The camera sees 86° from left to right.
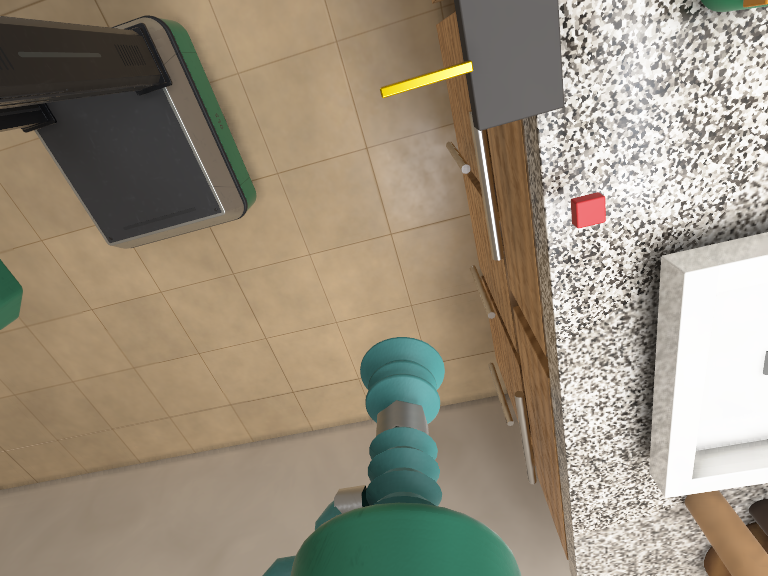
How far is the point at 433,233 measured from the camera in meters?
1.53

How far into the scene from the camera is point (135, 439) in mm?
2089

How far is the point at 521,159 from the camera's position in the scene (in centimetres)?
59.0

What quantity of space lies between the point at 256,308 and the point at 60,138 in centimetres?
83.4

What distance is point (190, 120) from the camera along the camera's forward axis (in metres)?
1.14

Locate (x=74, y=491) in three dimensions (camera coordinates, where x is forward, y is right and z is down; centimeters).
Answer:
(212.7, -159.3, 104.7)

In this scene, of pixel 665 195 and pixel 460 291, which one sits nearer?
pixel 665 195

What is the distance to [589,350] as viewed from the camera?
64.4 centimetres

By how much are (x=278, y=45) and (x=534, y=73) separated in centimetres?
108.2

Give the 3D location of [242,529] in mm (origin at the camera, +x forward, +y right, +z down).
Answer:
(1675, -573, 979)

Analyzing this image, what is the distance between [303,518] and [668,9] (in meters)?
1.82

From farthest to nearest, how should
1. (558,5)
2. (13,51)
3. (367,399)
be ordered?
(13,51), (558,5), (367,399)

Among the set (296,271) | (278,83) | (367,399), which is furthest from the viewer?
(296,271)

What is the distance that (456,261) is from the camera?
5.208 feet

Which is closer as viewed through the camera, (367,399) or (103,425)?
(367,399)

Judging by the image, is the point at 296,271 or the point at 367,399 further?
the point at 296,271

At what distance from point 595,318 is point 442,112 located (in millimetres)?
948

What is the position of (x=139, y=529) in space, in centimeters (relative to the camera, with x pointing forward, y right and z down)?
(181.2, -107.2, 105.9)

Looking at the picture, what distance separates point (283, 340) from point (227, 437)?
0.70m

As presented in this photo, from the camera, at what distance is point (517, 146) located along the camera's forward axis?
596 mm

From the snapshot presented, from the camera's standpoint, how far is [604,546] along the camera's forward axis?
2.964 feet

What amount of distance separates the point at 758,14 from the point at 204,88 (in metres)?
1.23

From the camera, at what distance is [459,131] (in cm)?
120.3
